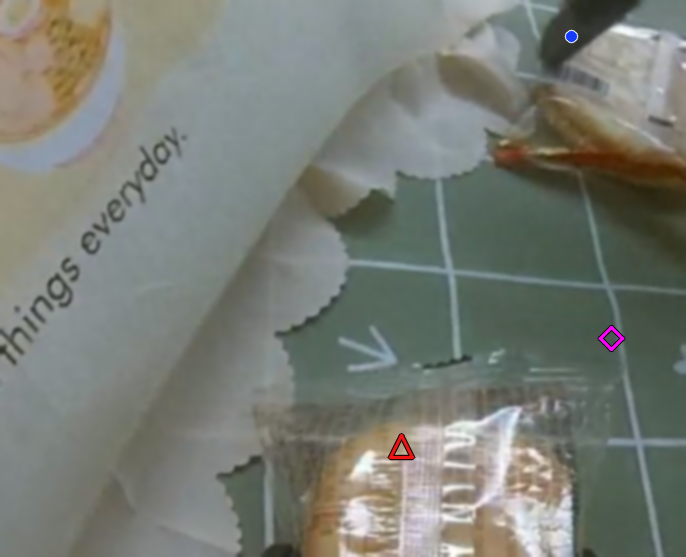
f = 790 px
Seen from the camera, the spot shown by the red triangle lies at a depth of 5.3 inches.
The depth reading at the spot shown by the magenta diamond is 8.6 inches.
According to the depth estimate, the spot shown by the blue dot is 9.0 inches from the camera.
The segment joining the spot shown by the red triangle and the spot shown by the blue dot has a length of 6.0 inches.
